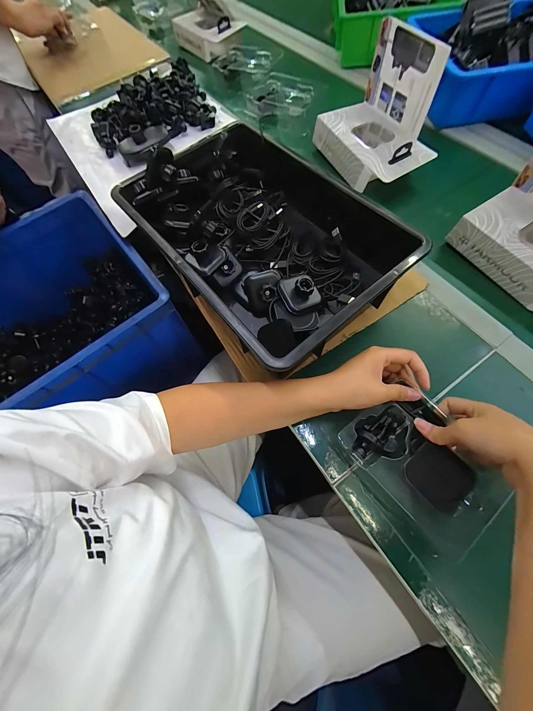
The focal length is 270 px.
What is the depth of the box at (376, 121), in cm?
48.3
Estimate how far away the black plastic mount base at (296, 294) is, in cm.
37.9
